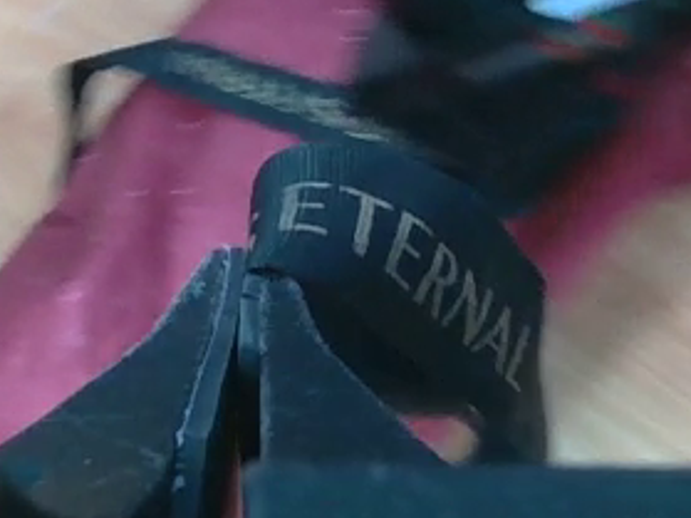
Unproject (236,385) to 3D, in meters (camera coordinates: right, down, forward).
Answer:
(-0.010, 0.012, 0.101)

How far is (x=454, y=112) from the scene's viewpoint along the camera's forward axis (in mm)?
354

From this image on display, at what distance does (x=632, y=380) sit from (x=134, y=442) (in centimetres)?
33.2

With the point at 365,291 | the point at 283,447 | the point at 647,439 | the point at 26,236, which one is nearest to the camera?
the point at 283,447

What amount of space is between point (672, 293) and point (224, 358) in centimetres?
32.1

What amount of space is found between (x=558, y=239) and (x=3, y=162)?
244mm

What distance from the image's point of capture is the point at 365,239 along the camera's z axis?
145 mm

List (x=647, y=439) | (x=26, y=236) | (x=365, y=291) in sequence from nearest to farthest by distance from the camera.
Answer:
(x=365, y=291) < (x=647, y=439) < (x=26, y=236)

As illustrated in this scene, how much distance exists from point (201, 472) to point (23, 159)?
1.350 ft

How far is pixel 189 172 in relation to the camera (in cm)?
40.9

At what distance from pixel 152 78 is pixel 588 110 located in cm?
17.0

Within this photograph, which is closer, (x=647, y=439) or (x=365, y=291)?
(x=365, y=291)

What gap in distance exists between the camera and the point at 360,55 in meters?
0.337

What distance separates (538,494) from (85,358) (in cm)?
37.8

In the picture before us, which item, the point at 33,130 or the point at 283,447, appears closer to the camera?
the point at 283,447

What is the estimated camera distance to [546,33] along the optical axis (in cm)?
29.2

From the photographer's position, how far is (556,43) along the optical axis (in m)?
0.295

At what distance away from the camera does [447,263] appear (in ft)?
0.495

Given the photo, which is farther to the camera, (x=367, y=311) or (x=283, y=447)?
(x=367, y=311)

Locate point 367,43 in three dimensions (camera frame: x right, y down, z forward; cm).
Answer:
(0.7, -6.9, 33.7)

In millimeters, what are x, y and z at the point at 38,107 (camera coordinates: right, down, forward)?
(-138, -68, 467)

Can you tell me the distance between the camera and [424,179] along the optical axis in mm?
152

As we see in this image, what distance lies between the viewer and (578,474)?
3.5 cm
